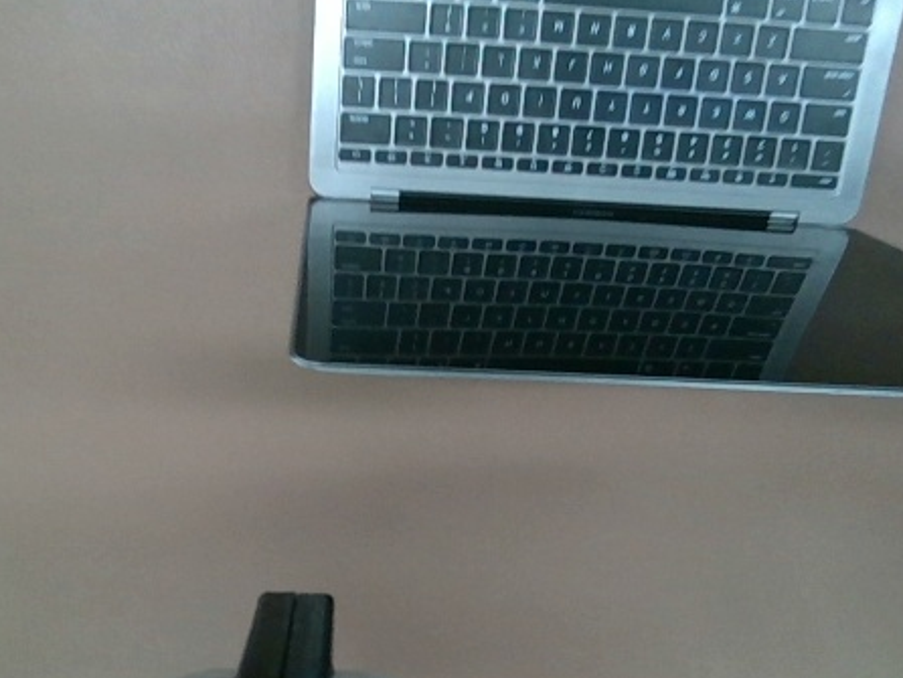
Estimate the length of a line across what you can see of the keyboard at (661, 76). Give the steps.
Actual span ≈ 26.9 cm
Edge pixels: (343, 60), (856, 86)
Apparent span = sqrt((856 - 343)^2 + (86 - 60)^2) = 514 px
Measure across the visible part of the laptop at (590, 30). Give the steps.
Actual span ≈ 30.0 cm
Edge pixels: (317, 21), (895, 42)
Apparent span = sqrt((895 - 317)^2 + (42 - 21)^2) = 578 px
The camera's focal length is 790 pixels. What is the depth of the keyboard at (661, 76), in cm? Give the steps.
Depth = focal length * actual span / apparent span = 790 * 26.9 / 514 = 41.3 cm
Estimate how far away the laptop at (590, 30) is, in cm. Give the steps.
Depth = focal length * actual span / apparent span = 790 * 30.0 / 578 = 41.0 cm
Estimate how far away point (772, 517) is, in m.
0.48
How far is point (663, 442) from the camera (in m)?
0.46
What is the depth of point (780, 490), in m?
0.47
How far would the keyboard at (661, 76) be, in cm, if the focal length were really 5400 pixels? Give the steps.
Depth = focal length * actual span / apparent span = 5400 * 26.9 / 514 = 282.6 cm
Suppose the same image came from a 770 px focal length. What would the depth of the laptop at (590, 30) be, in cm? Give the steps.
Depth = focal length * actual span / apparent span = 770 * 30.0 / 578 = 40.0 cm
